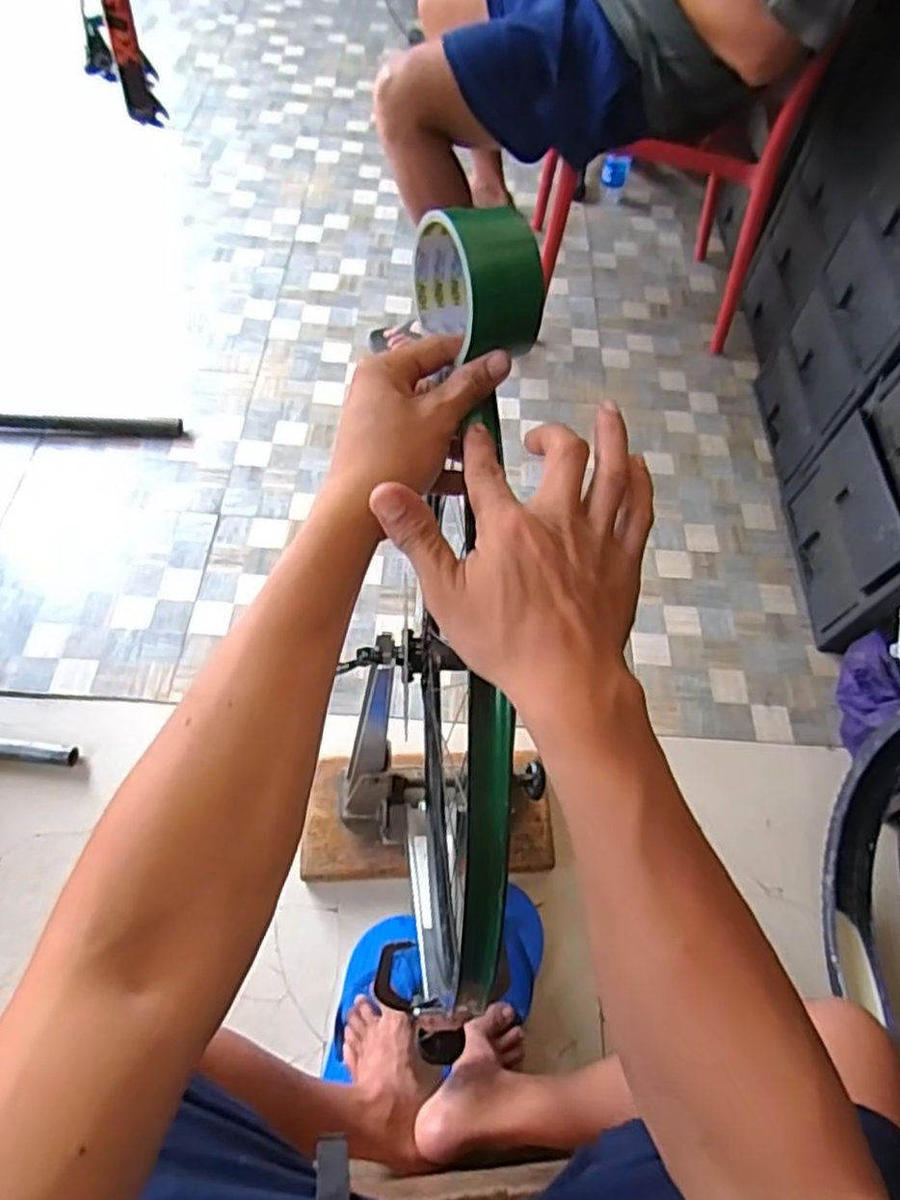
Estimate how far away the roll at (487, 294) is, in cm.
42.8
